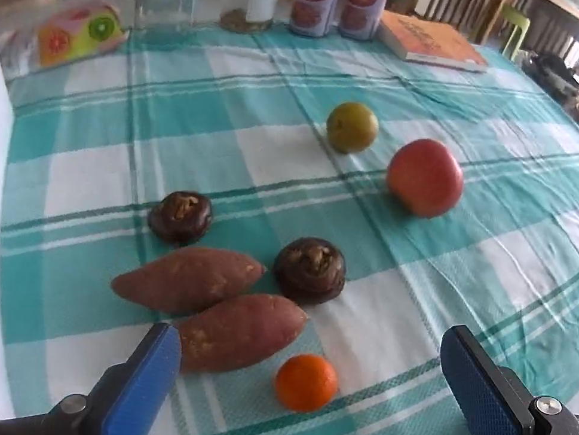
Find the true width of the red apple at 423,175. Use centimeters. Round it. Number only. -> 7
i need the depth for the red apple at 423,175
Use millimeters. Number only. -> 282
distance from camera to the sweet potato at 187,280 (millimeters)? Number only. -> 202
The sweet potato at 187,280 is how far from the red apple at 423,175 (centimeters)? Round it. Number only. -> 19
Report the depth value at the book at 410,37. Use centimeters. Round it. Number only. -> 54
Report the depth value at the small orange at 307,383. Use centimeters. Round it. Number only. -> 19
